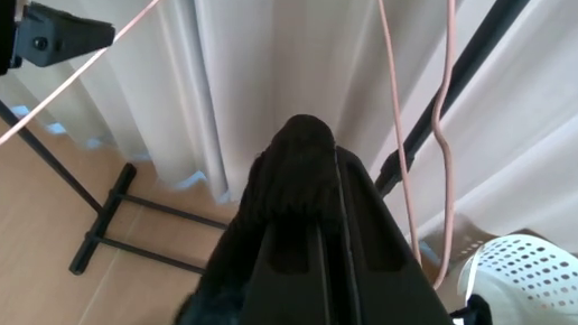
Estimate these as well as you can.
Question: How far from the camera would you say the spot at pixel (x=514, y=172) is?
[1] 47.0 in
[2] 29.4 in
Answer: [2] 29.4 in

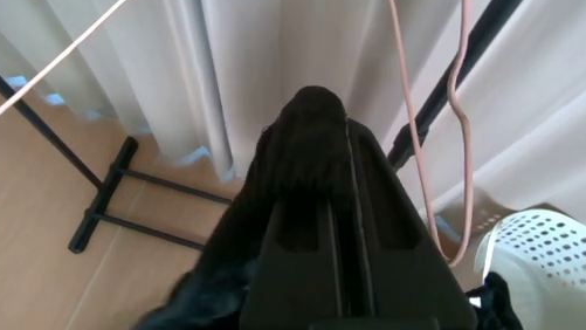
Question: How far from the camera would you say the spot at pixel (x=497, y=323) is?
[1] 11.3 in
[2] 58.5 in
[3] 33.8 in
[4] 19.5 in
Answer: [3] 33.8 in

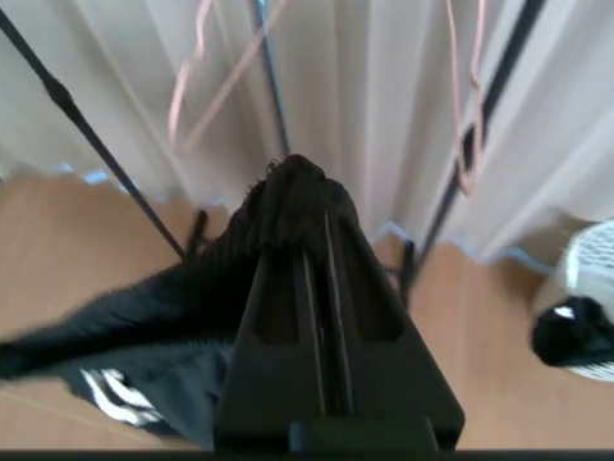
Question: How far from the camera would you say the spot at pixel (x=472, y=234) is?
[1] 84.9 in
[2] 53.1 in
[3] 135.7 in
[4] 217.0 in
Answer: [2] 53.1 in

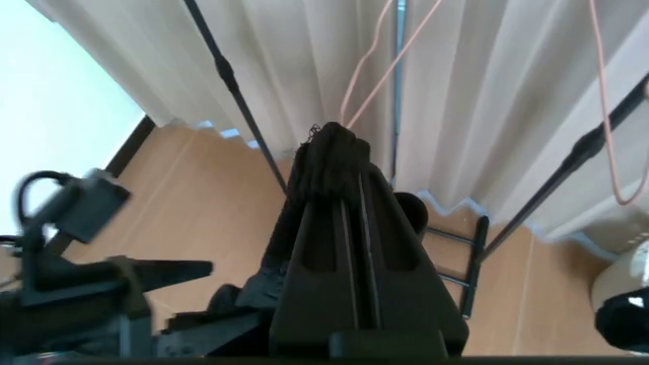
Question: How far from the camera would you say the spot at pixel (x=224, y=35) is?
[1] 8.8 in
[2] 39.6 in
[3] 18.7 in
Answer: [2] 39.6 in

